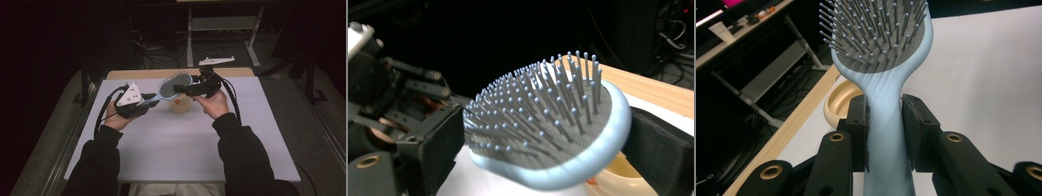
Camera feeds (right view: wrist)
* **camera-nearest of point (802, 32) and the brush at (881, 61):** the brush at (881, 61)
* **measured distance the brush at (881, 61) to point (867, 24):** 21 mm
* **more distant of point (878, 96) / point (784, 10):** point (784, 10)
* **excess range of point (1013, 51) relative to point (870, 138):** 247 mm
* **viewer distance to point (724, 106):** 1111 mm
* **camera-to-point (867, 24) distance:** 92 mm
* **real distance point (802, 32) to point (870, 138):** 1998 mm
